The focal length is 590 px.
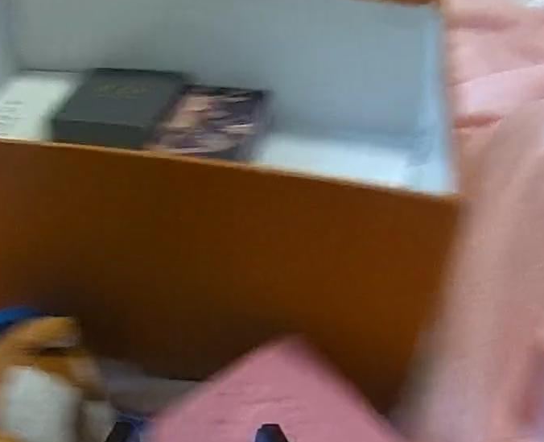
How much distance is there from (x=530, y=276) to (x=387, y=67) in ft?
0.608

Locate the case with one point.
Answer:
(255,421)

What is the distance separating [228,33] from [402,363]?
24.7 centimetres

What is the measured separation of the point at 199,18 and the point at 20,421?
0.921ft

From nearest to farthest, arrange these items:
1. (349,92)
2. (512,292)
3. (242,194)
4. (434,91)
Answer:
1. (242,194)
2. (512,292)
3. (434,91)
4. (349,92)

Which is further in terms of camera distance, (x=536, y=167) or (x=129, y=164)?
(x=536, y=167)

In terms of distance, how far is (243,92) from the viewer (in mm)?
402

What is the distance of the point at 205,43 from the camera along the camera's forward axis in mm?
388

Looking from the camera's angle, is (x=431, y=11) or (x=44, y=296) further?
(x=431, y=11)

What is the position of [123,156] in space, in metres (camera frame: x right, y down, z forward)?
(-0.047, -0.021, 0.189)

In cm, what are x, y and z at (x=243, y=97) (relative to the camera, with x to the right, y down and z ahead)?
(-1.8, -8.2, 39.8)

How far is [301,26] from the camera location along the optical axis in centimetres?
36.7

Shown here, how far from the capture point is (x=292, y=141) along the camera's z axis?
15.62 inches

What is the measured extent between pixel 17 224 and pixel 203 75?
0.218 meters

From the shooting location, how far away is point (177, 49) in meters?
0.395

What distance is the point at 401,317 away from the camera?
20.8 cm

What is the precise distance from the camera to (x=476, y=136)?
1.264 ft

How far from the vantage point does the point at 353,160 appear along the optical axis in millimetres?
382
